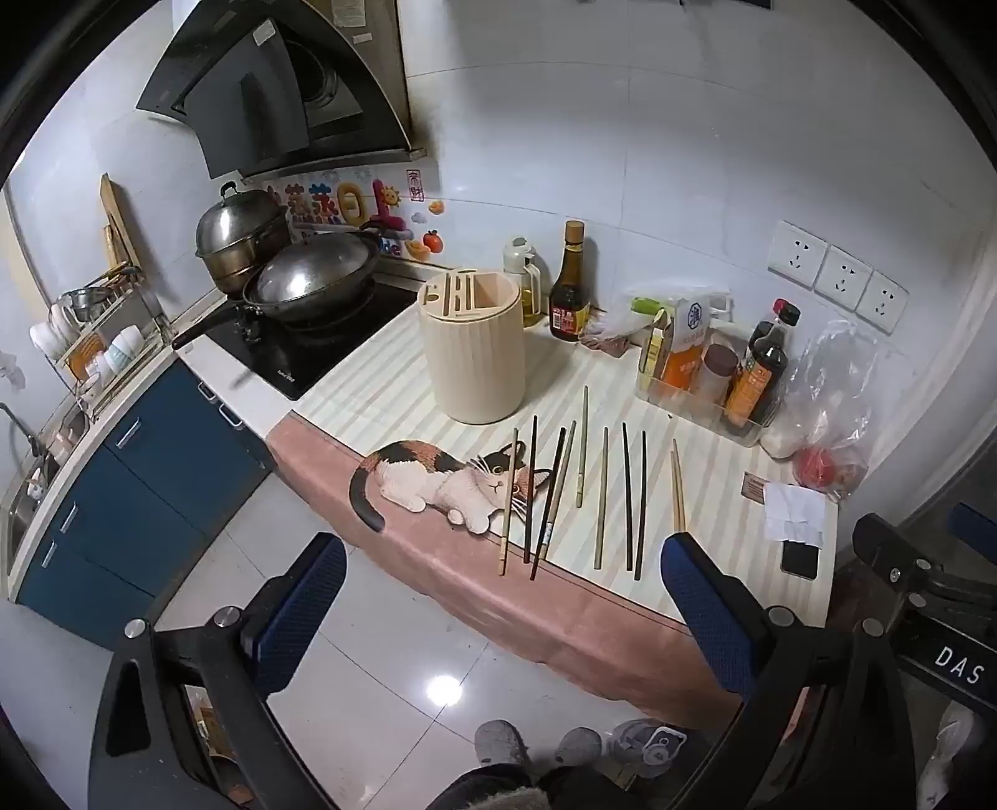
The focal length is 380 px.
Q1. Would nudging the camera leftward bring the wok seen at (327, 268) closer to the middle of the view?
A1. yes

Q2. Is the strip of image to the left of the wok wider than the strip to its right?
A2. no

